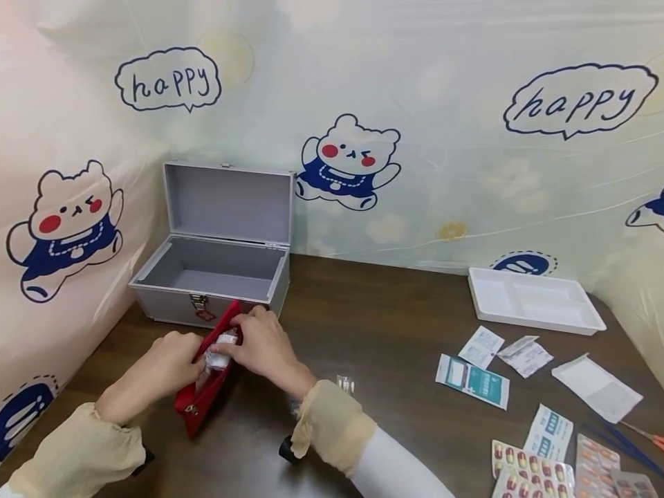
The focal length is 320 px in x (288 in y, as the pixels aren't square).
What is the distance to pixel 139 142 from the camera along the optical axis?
564 millimetres

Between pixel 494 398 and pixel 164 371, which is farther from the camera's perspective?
pixel 494 398

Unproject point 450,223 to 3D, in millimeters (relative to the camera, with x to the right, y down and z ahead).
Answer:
(241, -59, 679)

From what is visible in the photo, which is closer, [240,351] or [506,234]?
[240,351]

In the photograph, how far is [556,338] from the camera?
66.0 centimetres

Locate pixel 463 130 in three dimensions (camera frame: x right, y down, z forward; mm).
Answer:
(208, -210, 528)

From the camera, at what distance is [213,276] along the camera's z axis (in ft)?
2.28

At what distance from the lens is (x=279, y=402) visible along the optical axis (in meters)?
0.55

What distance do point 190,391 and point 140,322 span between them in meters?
0.28

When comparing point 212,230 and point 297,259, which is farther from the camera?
point 297,259

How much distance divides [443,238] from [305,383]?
1.541 feet

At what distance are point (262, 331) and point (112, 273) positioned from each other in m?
0.34

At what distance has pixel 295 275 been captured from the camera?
0.81 metres

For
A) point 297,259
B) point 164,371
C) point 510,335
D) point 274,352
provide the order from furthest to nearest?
point 297,259, point 510,335, point 274,352, point 164,371

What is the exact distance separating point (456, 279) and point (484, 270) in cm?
6.3

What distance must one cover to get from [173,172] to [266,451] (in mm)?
572

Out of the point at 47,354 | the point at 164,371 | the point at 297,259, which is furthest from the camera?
the point at 297,259

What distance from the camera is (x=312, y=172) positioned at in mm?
625

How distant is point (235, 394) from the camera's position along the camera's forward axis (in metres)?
0.54

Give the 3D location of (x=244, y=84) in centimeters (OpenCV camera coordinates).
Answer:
(-14.8, -30.8, 54.1)

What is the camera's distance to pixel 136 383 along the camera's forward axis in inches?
13.68

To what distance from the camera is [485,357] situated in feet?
2.02

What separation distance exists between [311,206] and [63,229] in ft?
1.39
